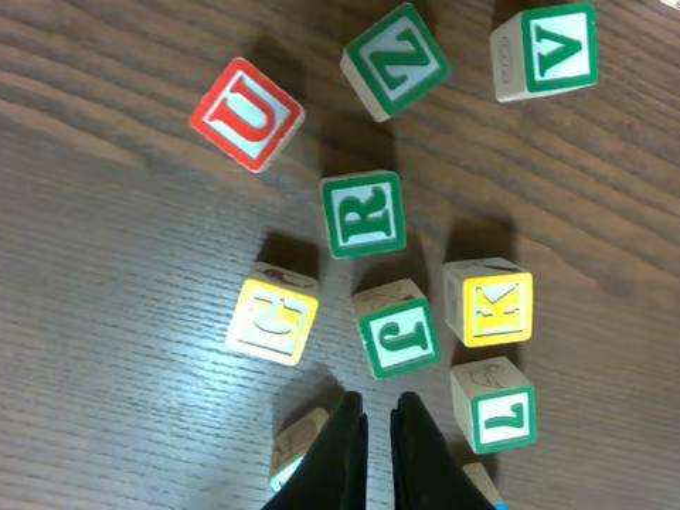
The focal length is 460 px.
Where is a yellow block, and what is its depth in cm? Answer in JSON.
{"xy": [496, 295], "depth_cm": 19.1}
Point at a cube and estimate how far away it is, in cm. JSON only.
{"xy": [544, 48], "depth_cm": 17.3}
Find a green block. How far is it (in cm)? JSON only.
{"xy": [361, 196], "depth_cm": 17.5}
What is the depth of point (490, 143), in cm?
20.8
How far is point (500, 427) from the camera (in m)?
0.205
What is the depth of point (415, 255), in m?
0.214
